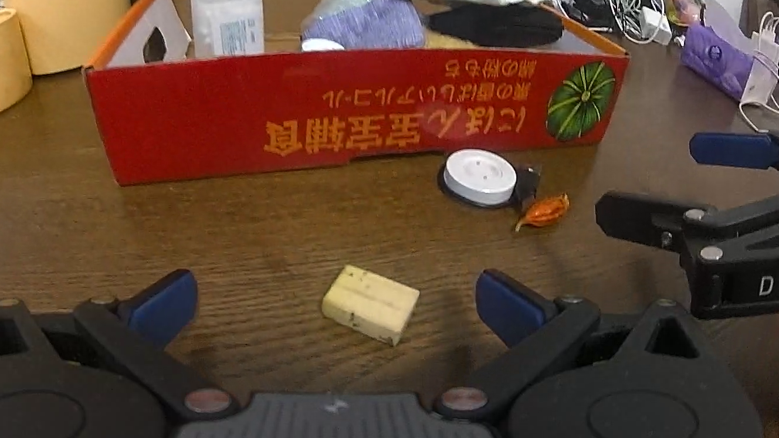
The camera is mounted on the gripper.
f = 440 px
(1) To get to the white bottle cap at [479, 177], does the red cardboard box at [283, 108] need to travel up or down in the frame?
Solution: down
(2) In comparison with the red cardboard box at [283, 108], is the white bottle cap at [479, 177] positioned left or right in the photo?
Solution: right
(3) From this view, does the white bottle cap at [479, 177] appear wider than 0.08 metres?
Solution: Nope.
